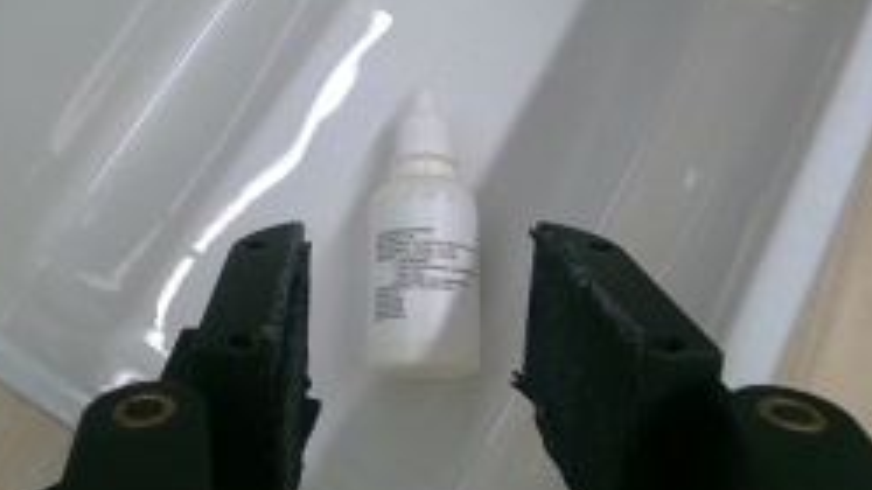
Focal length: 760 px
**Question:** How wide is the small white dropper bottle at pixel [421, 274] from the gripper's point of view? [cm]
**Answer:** 3.2

